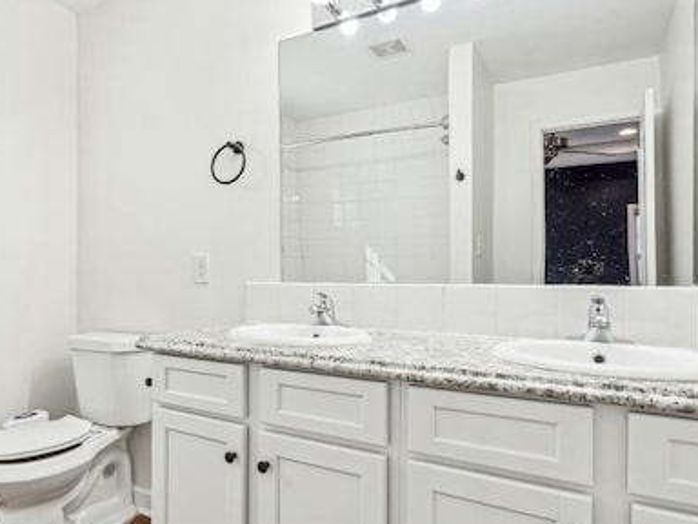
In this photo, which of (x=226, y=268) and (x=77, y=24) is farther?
(x=77, y=24)

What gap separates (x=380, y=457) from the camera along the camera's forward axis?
3.59 ft

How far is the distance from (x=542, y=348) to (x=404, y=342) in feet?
1.13

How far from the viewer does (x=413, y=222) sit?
67.3 inches

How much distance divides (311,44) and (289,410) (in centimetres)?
134

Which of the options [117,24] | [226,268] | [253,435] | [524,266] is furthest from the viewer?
[117,24]

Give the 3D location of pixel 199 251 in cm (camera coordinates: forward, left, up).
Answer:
(208, 65, 4)

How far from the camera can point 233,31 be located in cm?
205

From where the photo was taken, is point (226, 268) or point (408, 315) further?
point (226, 268)

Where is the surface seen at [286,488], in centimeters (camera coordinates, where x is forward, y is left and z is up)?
(119, 16, -57)

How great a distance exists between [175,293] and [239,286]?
356mm

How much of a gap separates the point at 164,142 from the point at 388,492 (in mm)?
1771

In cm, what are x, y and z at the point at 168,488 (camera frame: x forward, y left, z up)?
(136, 53, -67)

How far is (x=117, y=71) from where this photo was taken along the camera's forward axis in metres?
2.35

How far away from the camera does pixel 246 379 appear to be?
1267 mm

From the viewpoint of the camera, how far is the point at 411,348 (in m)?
1.32

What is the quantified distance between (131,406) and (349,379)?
4.31 ft

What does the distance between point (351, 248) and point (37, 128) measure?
1.68m

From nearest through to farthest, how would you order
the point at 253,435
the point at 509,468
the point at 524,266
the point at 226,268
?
the point at 509,468
the point at 253,435
the point at 524,266
the point at 226,268

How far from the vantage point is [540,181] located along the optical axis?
1.55m

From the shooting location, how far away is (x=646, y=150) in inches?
57.7

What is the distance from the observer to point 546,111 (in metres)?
1.55

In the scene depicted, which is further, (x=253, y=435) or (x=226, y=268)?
(x=226, y=268)
